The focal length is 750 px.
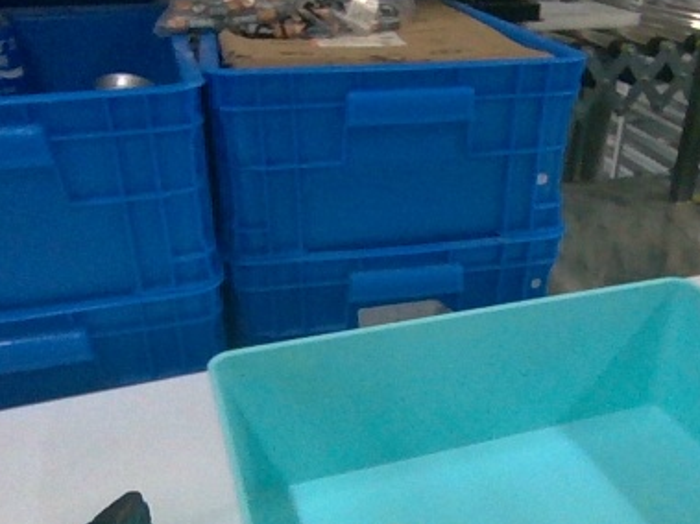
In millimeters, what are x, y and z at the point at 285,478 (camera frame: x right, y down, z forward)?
(-39, 132, 448)

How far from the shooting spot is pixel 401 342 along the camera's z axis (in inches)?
17.15

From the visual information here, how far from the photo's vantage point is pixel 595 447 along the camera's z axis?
473mm

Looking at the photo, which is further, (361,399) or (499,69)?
(499,69)

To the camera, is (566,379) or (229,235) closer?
(566,379)

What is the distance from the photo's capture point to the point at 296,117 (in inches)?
23.87

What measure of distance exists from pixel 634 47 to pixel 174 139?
140.4 cm

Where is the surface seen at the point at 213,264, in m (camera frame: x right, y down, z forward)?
(-0.109, 0.003, 0.612)

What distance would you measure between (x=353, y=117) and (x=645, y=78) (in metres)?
1.323

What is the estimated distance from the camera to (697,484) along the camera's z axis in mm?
436

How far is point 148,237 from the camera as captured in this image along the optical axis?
581mm

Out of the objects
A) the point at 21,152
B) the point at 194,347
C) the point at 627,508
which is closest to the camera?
the point at 627,508

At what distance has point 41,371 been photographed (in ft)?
1.948

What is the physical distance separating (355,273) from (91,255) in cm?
21.6

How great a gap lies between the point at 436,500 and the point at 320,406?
9.0cm

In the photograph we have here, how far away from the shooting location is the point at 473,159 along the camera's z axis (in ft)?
2.142

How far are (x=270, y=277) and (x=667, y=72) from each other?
1.423 m

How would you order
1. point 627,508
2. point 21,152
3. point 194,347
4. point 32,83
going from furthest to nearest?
point 32,83, point 194,347, point 21,152, point 627,508

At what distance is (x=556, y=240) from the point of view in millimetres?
703

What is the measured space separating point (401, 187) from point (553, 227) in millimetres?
160

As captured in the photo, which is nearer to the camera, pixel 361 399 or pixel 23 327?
pixel 361 399

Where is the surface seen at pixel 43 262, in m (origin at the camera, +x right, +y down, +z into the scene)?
(-0.224, 0.002, 0.567)

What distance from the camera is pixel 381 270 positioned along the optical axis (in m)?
0.669
